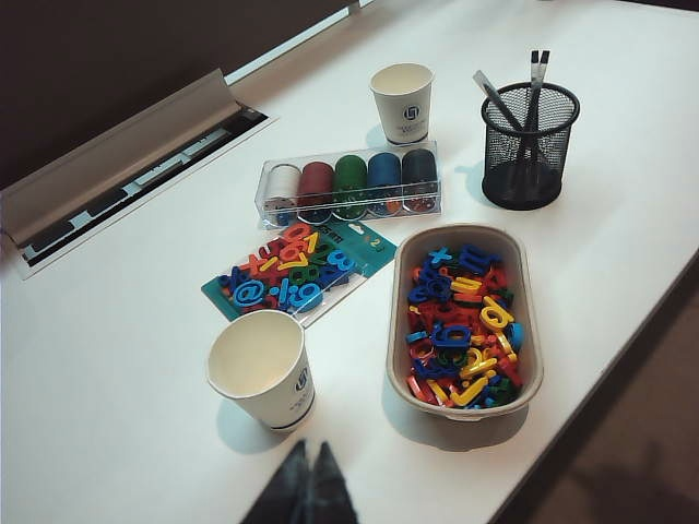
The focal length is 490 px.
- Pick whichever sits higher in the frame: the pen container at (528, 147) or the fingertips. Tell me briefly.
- The pen container at (528, 147) is higher in the frame.
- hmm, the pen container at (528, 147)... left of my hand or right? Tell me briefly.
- Right.
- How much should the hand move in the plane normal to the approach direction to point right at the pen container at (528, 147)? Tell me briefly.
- Move 0.166 metres to the right and 0.054 metres down.
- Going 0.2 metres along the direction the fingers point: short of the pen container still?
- Yep
